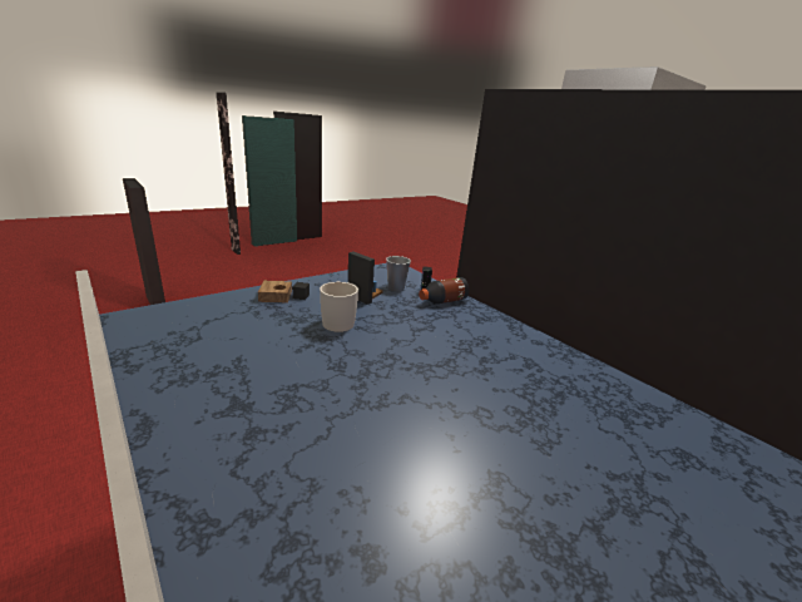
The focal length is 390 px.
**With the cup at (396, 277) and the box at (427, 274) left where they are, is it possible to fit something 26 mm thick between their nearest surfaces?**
yes

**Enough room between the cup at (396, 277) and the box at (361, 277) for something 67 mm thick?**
yes

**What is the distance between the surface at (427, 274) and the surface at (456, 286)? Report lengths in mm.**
96 mm

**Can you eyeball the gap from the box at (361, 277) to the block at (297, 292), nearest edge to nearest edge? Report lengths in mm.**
104 mm

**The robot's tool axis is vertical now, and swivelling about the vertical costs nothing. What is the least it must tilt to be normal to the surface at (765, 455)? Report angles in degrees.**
0°

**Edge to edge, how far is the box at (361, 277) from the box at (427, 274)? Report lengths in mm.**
164 mm

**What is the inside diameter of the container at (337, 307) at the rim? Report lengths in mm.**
82 mm

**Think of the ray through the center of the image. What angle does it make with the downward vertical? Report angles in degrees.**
65°

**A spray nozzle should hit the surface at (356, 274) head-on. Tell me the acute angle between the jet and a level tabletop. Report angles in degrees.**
0°

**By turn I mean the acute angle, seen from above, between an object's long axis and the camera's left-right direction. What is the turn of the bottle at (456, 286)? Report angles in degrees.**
31°

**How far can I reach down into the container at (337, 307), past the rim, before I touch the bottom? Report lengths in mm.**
92 mm

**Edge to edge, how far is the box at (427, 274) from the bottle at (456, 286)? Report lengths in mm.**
21 mm

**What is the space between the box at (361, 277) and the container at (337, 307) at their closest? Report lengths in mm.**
92 mm

